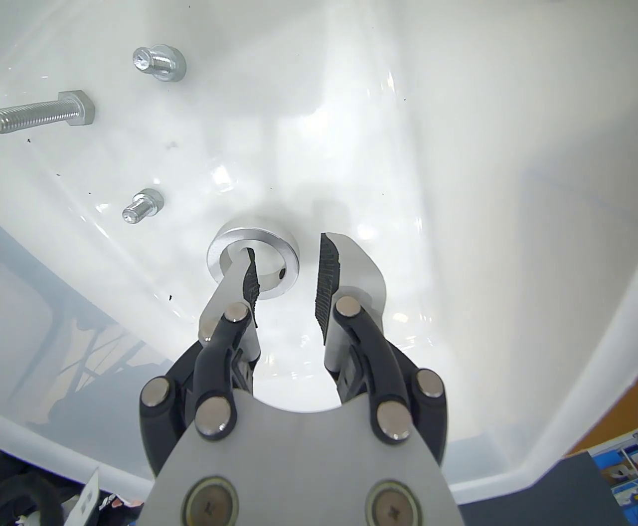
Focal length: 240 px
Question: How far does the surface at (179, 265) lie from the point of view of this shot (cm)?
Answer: About 15.0 centimeters.

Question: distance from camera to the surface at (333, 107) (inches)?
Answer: Roughly 4.0 inches from the viewpoint.

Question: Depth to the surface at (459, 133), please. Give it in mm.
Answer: About 107 millimeters from the camera.

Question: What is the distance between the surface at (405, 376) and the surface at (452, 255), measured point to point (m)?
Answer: approx 0.103 meters

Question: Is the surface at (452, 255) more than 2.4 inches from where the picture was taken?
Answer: yes

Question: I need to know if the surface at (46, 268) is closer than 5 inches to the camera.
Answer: no

